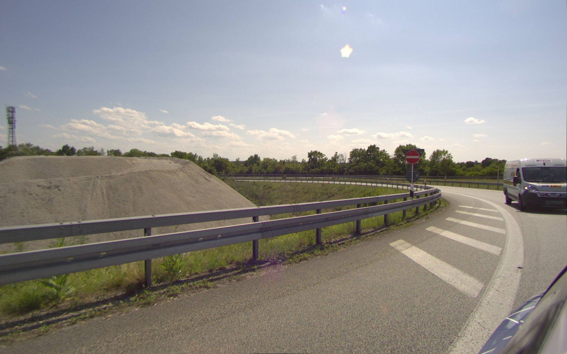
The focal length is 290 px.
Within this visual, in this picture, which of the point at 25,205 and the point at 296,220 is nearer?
the point at 25,205

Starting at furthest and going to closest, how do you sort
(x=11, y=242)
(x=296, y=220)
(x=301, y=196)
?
(x=301, y=196) > (x=296, y=220) > (x=11, y=242)

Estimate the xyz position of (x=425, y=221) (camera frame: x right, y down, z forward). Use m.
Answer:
(5.19, 1.65, 10.43)

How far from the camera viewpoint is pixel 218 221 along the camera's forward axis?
1364 inches

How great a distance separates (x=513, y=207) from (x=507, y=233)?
8.90m

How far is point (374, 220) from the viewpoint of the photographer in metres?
10.1

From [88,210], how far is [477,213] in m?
32.0

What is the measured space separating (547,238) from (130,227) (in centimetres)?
3011

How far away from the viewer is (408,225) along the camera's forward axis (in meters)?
9.55

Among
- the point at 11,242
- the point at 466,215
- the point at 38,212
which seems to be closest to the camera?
the point at 466,215

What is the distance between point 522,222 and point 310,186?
5589cm

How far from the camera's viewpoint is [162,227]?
2971cm

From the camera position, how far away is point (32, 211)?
26.9 metres

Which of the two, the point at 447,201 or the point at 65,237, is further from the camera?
the point at 65,237

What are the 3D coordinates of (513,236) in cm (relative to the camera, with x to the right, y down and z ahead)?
(597, 154, 750)

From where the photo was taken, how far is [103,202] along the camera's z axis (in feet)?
99.3

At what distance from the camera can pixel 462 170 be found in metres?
72.3

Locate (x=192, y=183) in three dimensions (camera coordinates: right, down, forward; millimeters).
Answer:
(-11471, 1274, 38609)

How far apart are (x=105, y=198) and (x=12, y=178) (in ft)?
43.2

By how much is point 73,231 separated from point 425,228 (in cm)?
2958

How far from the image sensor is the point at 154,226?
29.4 meters

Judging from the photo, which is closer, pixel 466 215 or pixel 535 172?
pixel 466 215

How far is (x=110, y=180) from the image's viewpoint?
108ft
